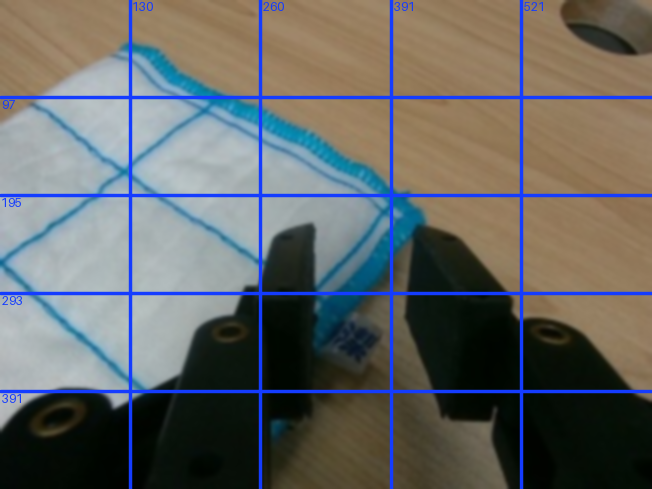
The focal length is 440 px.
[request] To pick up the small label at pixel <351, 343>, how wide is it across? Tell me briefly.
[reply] It's about 1.2 cm across.
